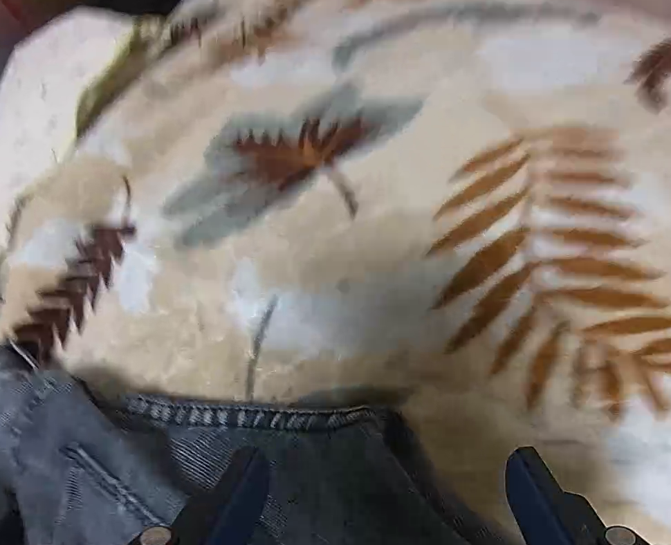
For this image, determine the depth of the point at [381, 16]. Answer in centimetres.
The point at [381, 16] lies at roughly 31.7 centimetres from the camera.
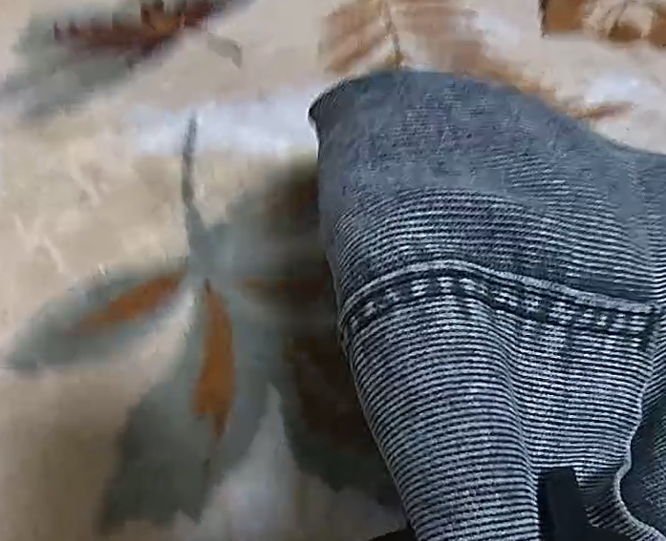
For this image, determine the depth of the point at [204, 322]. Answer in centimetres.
The point at [204, 322] lies at roughly 18.3 centimetres from the camera.
